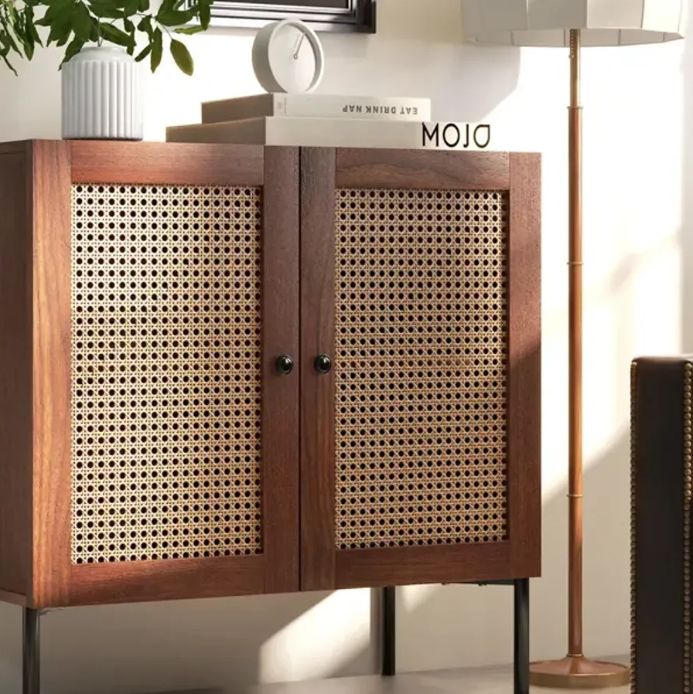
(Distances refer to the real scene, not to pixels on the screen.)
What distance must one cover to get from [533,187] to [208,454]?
2.58 ft

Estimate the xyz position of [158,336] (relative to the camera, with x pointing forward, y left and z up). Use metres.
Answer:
(4.17, 0.30, 0.02)

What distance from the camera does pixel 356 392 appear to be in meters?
4.37

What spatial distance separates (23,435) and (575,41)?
4.95 ft

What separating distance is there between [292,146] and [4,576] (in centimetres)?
83

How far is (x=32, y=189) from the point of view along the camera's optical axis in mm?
3988

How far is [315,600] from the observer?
16.7 ft

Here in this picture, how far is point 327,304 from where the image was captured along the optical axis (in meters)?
4.32

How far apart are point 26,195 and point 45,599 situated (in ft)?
2.01

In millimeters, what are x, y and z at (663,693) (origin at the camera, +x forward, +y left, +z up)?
(3716, -443, -484)

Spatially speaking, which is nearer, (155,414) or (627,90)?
(155,414)

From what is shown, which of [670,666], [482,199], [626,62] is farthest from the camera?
[626,62]

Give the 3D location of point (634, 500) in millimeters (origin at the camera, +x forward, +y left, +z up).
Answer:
(3762, -408, -217)

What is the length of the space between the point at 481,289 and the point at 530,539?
441mm

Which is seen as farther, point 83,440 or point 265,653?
point 265,653

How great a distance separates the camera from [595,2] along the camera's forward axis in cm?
473

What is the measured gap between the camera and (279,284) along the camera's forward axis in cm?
427

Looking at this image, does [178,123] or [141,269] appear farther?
[178,123]

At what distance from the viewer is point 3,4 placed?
14.3 ft

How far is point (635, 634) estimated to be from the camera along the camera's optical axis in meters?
3.78

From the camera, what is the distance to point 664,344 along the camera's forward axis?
5.62 meters

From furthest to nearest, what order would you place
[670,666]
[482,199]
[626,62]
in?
1. [626,62]
2. [482,199]
3. [670,666]

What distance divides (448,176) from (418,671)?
3.88 feet
